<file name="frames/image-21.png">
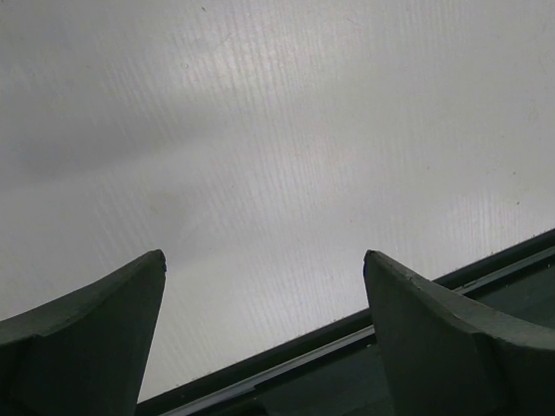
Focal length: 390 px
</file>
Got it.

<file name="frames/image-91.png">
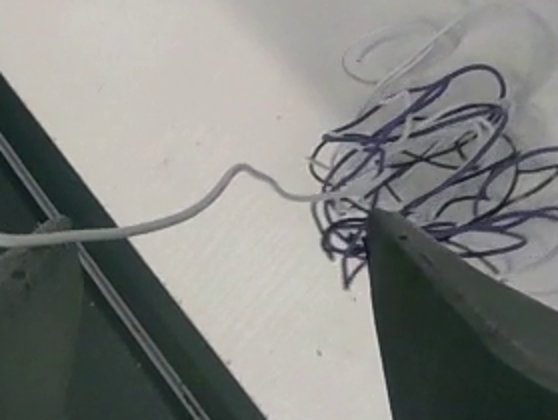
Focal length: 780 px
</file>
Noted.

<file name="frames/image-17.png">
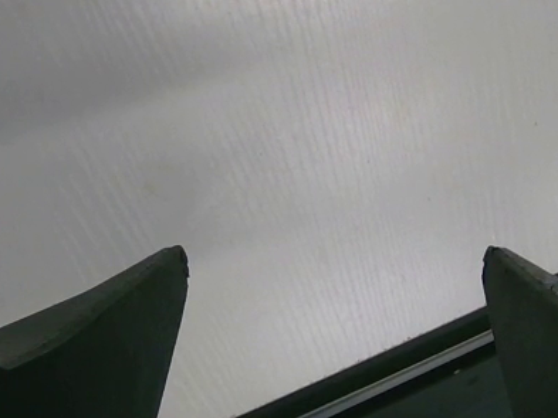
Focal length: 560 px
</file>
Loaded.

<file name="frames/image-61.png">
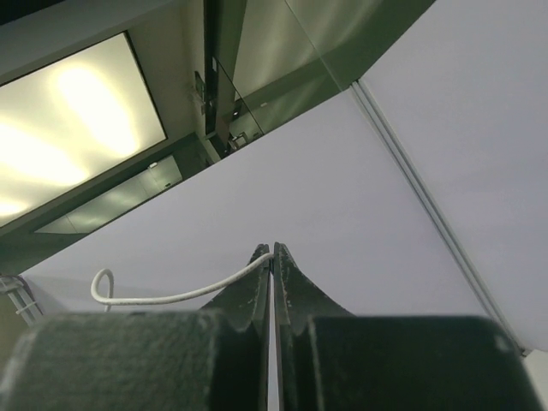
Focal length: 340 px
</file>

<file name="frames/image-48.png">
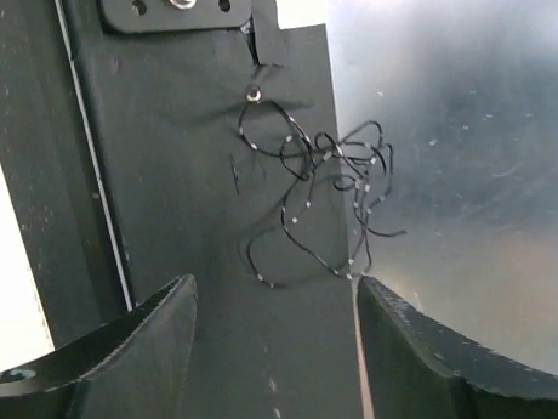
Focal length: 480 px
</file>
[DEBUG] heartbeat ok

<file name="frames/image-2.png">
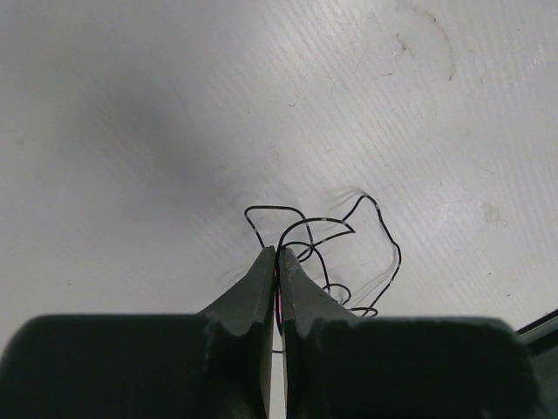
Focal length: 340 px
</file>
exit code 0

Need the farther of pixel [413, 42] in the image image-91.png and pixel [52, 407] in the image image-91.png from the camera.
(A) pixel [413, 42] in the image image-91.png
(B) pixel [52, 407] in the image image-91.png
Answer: A
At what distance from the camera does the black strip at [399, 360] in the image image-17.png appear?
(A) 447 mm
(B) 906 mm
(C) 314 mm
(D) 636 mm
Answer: C
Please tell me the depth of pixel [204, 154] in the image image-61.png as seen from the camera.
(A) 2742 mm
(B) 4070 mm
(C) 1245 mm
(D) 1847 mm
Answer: B
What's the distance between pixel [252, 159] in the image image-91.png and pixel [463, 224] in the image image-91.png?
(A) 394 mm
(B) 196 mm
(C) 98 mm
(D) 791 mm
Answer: C
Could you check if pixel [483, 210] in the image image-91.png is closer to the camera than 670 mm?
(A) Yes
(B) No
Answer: A
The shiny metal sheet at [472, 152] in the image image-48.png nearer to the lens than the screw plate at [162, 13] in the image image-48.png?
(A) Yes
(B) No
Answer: B
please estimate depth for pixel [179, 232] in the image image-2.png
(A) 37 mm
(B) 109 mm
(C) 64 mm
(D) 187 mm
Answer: D
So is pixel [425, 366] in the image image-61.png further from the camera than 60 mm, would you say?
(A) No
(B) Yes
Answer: A
